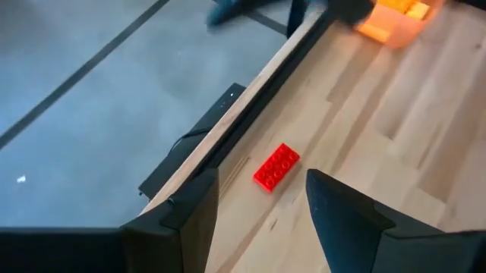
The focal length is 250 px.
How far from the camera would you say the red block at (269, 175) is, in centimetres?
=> Maybe 32.3cm.
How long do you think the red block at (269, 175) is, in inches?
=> Around 2.5in, longest side.
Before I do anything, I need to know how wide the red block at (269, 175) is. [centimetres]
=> About 3.1cm, judging by the image.
